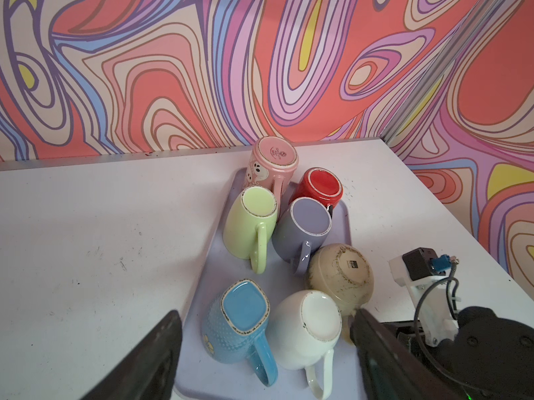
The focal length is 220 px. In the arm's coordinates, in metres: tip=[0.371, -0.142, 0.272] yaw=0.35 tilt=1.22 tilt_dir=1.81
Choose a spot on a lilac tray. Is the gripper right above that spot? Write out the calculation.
Lilac tray: at (206, 379)
Where the gripper would land: (209, 386)
Error right in the picture ≈ -0.004 m
Error up in the picture ≈ 0.006 m
Picture right, in the arm's axes = (cos(yaw), sin(yaw)) = (cos(0.35), sin(0.35)) = (0.939, 0.343)
Picture up, in the arm's axes = (-sin(yaw), cos(yaw)) = (-0.343, 0.939)
Move = error right · picture right + error up · picture up = -0.004 · (0.939, 0.343) + 0.006 · (-0.343, 0.939) = (-0.006, 0.004) m
Goal = tip + move = (0.371, -0.142) + (-0.006, 0.004) = (0.365, -0.138) m
Distance to move = √((-0.006)² + 0.004²) = 0.007 m
Lined up (within 0.02 m)? 0.007 < 0.02, so yes
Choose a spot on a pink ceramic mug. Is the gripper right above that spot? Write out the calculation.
Pink ceramic mug: at (273, 164)
Where the gripper would land: (209, 386)
Error right in the picture ≈ 0.053 m
Error up in the picture ≈ 0.264 m
Picture right, in the arm's axes = (cos(yaw), sin(yaw)) = (cos(0.35), sin(0.35)) = (0.939, 0.343)
Picture up, in the arm's axes = (-sin(yaw), cos(yaw)) = (-0.343, 0.939)
Move = error right · picture right + error up · picture up = 0.053 · (0.939, 0.343) + 0.264 · (-0.343, 0.939) = (-0.041, 0.266) m
Goal = tip + move = (0.371, -0.142) + (-0.041, 0.266) = (0.330, 0.124) m
Distance to move = √((-0.041)² + 0.266²) = 0.269 m
Lined up (within 0.02 m)? 0.269 ≥ 0.02, so no
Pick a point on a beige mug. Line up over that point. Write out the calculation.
Beige mug: at (340, 272)
Where the gripper would land: (209, 386)
Error right in the picture ≈ 0.158 m
Error up in the picture ≈ 0.114 m
Picture right, in the arm's axes = (cos(yaw), sin(yaw)) = (cos(0.35), sin(0.35)) = (0.939, 0.343)
Picture up, in the arm's axes = (-sin(yaw), cos(yaw)) = (-0.343, 0.939)
Move = error right · picture right + error up · picture up = 0.158 · (0.939, 0.343) + 0.114 · (-0.343, 0.939) = (0.109, 0.161) m
Goal = tip + move = (0.371, -0.142) + (0.109, 0.161) = (0.480, 0.019) m
Distance to move = √(0.109² + 0.161²) = 0.194 m
Already lined up (within 0.02 m)? 0.194 ≥ 0.02, so no
